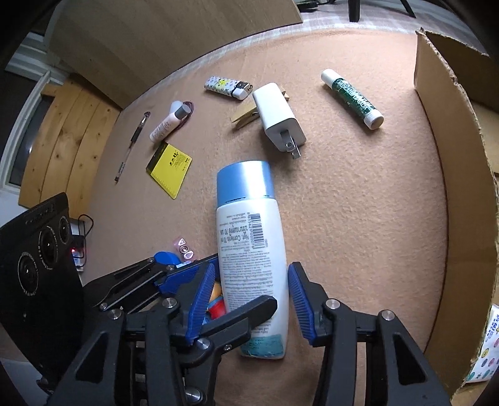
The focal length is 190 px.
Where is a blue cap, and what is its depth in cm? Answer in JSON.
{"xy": [245, 182], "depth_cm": 12.7}
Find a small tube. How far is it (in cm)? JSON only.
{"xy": [168, 121], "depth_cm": 21.8}
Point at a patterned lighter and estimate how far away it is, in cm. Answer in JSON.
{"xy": [229, 87], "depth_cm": 18.4}
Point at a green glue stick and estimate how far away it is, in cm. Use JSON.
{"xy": [352, 98], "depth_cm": 11.2}
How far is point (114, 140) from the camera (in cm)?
39.4
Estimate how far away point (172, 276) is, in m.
0.13
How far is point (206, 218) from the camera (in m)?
0.18
